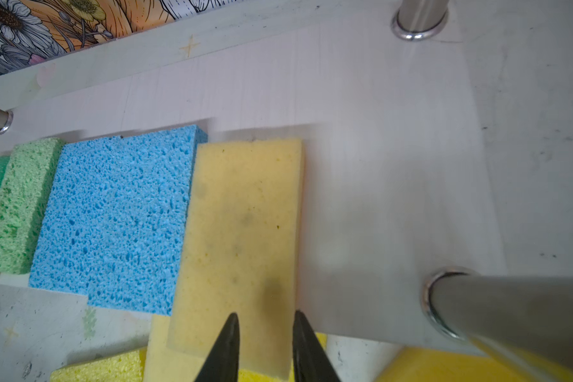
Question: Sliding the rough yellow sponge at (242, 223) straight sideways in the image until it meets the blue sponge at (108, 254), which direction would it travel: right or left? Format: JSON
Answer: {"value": "left"}

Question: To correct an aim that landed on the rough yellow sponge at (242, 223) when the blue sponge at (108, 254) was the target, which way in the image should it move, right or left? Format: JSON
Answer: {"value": "left"}

